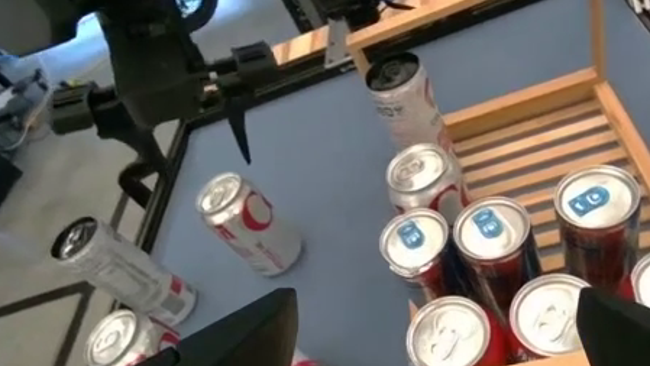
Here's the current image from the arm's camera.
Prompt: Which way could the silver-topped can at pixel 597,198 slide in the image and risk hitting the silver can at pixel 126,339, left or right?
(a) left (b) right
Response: (a) left

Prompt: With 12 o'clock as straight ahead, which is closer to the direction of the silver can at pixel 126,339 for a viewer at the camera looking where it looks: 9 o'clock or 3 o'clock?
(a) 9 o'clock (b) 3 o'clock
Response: (a) 9 o'clock

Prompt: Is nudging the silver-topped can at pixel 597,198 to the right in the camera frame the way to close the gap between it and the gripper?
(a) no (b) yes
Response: (a) no

